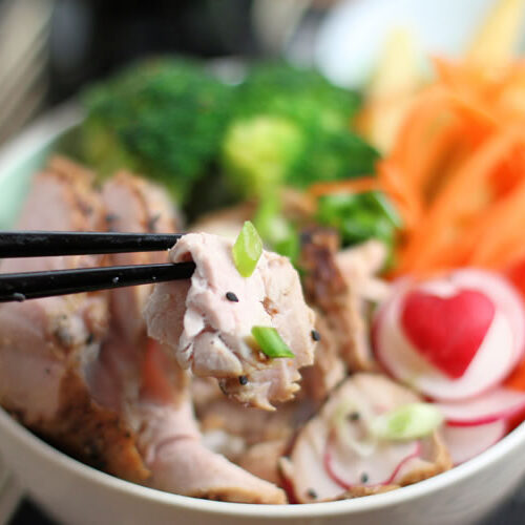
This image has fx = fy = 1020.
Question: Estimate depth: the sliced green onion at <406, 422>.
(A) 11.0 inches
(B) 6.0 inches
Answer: A

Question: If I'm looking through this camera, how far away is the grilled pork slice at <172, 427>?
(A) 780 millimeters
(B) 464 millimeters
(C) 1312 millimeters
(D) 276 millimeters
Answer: D

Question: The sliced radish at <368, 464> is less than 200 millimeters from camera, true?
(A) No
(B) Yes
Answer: A

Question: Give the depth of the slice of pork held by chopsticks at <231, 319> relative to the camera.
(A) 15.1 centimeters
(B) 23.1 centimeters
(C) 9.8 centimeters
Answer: B

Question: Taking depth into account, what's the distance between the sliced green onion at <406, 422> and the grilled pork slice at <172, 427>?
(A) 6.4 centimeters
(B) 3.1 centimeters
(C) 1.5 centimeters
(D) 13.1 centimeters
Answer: A

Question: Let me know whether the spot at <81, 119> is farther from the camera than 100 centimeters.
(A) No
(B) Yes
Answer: A

